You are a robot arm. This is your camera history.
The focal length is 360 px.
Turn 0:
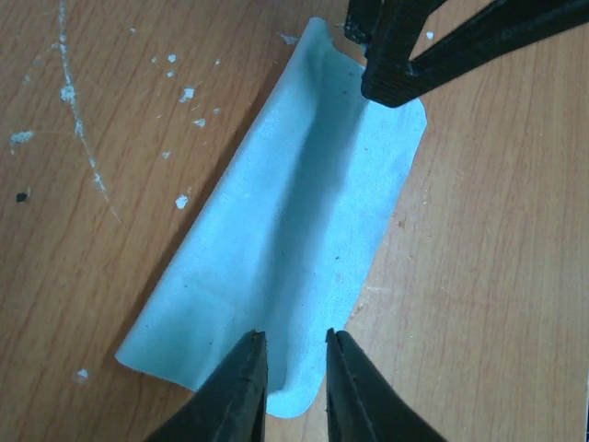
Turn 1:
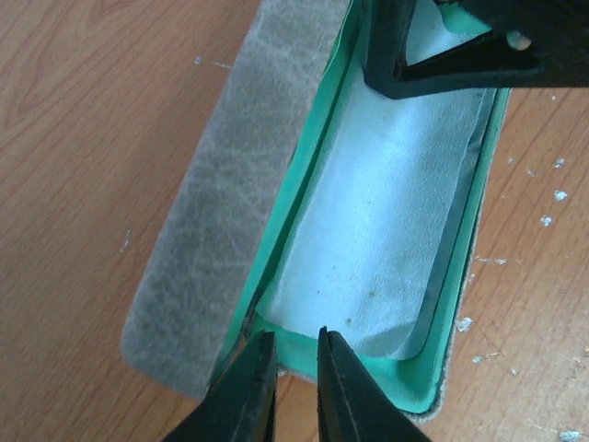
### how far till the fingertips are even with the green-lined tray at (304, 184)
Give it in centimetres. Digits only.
6.1

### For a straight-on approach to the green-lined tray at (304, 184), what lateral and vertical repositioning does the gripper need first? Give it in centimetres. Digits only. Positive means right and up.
(0.3, 2.6)

